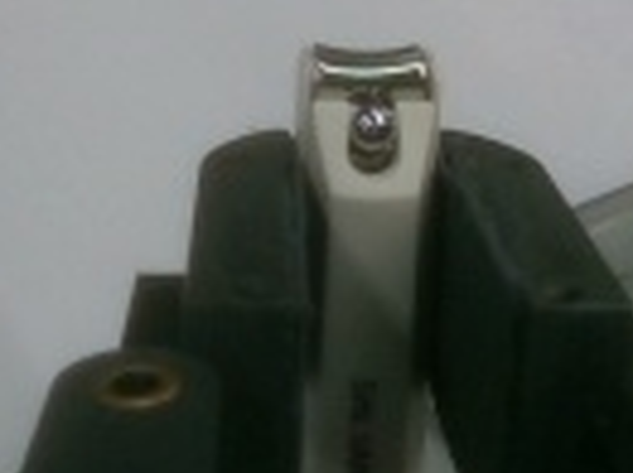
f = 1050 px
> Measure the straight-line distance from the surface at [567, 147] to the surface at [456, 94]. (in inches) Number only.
1.2
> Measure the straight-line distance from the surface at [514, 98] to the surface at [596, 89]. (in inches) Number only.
0.9
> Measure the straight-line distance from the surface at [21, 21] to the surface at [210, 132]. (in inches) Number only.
2.4
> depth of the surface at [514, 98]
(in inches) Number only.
10.6
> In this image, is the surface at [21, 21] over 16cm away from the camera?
yes
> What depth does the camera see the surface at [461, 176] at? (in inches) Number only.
3.3
